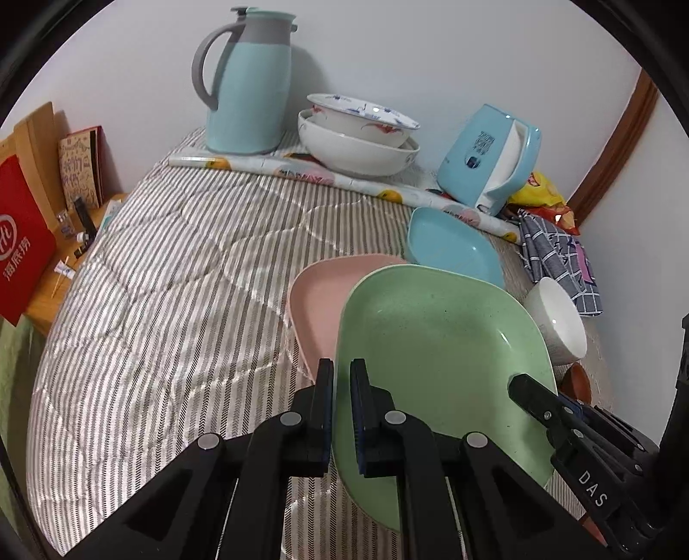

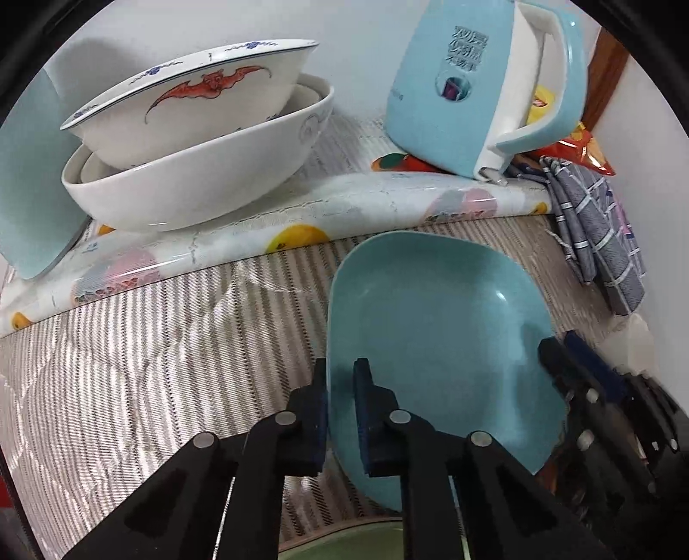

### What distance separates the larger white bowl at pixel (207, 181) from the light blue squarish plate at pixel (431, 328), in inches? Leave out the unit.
5.6

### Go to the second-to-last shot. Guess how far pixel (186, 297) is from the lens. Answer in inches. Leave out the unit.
8.1

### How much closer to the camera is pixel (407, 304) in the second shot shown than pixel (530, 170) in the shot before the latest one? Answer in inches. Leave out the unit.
5.4

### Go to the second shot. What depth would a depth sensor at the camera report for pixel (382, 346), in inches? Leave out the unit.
5.5

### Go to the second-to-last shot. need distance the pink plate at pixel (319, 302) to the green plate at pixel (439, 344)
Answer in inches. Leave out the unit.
4.4

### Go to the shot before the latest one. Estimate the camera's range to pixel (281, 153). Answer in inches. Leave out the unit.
14.8

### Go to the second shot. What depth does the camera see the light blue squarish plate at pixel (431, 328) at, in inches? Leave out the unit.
5.8

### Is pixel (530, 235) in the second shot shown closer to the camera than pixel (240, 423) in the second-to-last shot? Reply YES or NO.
NO.

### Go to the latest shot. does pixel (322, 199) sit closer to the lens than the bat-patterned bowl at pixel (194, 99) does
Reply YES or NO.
NO.

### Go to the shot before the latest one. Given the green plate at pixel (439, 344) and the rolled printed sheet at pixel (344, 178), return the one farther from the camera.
rolled printed sheet

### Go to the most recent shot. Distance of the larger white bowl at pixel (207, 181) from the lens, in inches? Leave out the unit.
3.9

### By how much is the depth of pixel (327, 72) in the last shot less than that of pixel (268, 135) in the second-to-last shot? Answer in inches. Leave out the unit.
5.1

